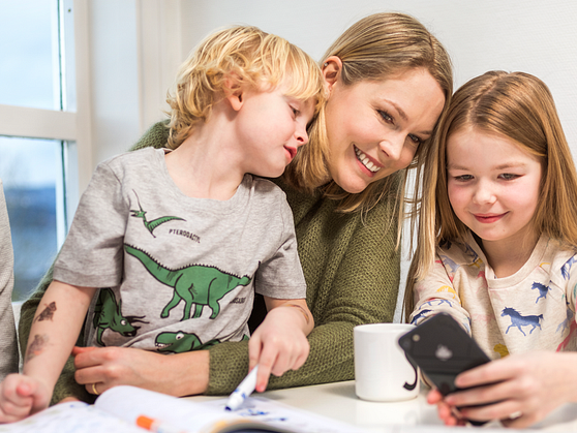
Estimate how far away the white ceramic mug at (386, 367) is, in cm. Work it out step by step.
Opposite edges: (386, 323), (386, 401)
Physical size ≈ 9.5 cm
Size in pixels = 401 − 323 = 78 px
Focal length ≈ 560 px
Distance = focal length × physical size ÷ size in pixels = 560 × 9.5 ÷ 78 = 68.2 cm
